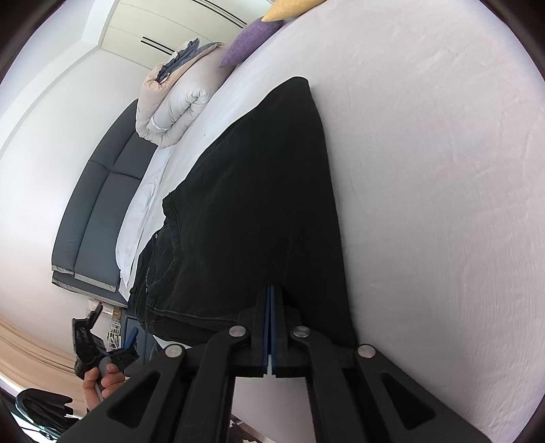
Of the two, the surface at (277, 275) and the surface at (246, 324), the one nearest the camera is the surface at (246, 324).
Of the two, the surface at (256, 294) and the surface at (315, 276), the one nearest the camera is the surface at (315, 276).
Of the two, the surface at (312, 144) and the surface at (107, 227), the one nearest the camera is the surface at (312, 144).
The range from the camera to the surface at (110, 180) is 150 centimetres.
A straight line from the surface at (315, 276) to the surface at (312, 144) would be 9 centimetres long.
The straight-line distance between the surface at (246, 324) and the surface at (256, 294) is 4 centimetres.
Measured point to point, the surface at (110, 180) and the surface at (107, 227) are 47 centimetres apart.
